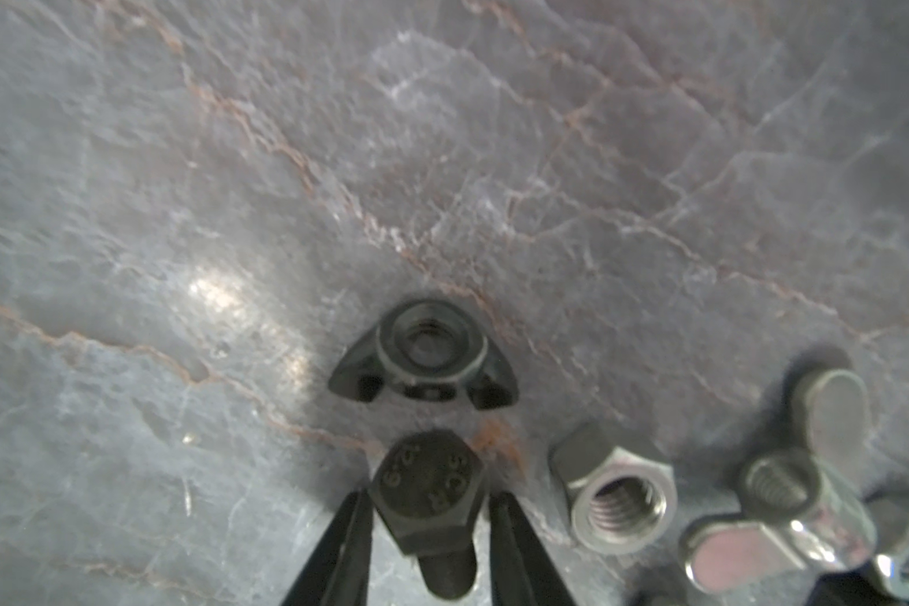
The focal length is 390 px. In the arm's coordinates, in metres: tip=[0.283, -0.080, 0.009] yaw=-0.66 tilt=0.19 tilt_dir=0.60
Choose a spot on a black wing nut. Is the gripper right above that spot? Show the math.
Black wing nut: pixel (422, 357)
Where the gripper would land: (424, 517)
Error right in the image ~ -0.001 m
Error up in the image ~ 0.045 m
Image right, in the arm's axes = (cos(yaw), sin(yaw)) = (cos(-0.66), sin(-0.66)) = (0.790, -0.613)
Image up, in the arm's axes = (-sin(yaw), cos(yaw)) = (0.613, 0.790)
Move = error right * image right + error up * image up = -0.001 * (0.790, -0.613) + 0.045 * (0.613, 0.790) = (0.027, 0.036) m
New position = tip + move = (0.283, -0.080) + (0.027, 0.036) = (0.310, -0.044) m
Length of the move = sqrt(0.027**2 + 0.036**2) = 0.045 m
Lined up (within 0.02 m)? 0.045 >= 0.02, so no
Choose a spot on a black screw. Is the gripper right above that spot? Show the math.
Black screw: pixel (431, 525)
Where the gripper would land: (424, 517)
Error right in the image ~ 0.001 m
Error up in the image ~ 0.012 m (as if seen from straight overhead; perspective puts the point's pixel below the landing spot)
Image right, in the arm's axes = (cos(yaw), sin(yaw)) = (cos(-0.66), sin(-0.66)) = (0.790, -0.613)
Image up, in the arm's axes = (-sin(yaw), cos(yaw)) = (0.613, 0.790)
Move = error right * image right + error up * image up = 0.001 * (0.790, -0.613) + 0.012 * (0.613, 0.790) = (0.008, 0.009) m
New position = tip + move = (0.283, -0.080) + (0.008, 0.009) = (0.291, -0.071) m
Length of the move = sqrt(0.008**2 + 0.009**2) = 0.012 m
Lined up (within 0.02 m)? 0.012 < 0.02, so yes
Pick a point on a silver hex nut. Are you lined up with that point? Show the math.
Silver hex nut: pixel (618, 501)
Where the gripper would land: (424, 517)
Error right in the image ~ 0.044 m
Error up in the image ~ 0.008 m
Image right, in the arm's axes = (cos(yaw), sin(yaw)) = (cos(-0.66), sin(-0.66)) = (0.790, -0.613)
Image up, in the arm's axes = (-sin(yaw), cos(yaw)) = (0.613, 0.790)
Move = error right * image right + error up * image up = 0.044 * (0.790, -0.613) + 0.008 * (0.613, 0.790) = (0.040, -0.021) m
New position = tip + move = (0.283, -0.080) + (0.040, -0.021) = (0.323, -0.101) m
Length of the move = sqrt(0.040**2 + (-0.021)**2) = 0.045 m
Lined up (within 0.02 m)? 0.045 >= 0.02, so no
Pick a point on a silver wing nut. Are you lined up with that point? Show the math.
Silver wing nut: pixel (789, 513)
Where the gripper would land: (424, 517)
Error right in the image ~ 0.078 m
Error up in the image ~ 0.010 m
Image right, in the arm's axes = (cos(yaw), sin(yaw)) = (cos(-0.66), sin(-0.66)) = (0.790, -0.613)
Image up, in the arm's axes = (-sin(yaw), cos(yaw)) = (0.613, 0.790)
Move = error right * image right + error up * image up = 0.078 * (0.790, -0.613) + 0.010 * (0.613, 0.790) = (0.068, -0.040) m
New position = tip + move = (0.283, -0.080) + (0.068, -0.040) = (0.351, -0.120) m
Length of the move = sqrt(0.068**2 + (-0.040)**2) = 0.079 m
Lined up (within 0.02 m)? 0.079 >= 0.02, so no
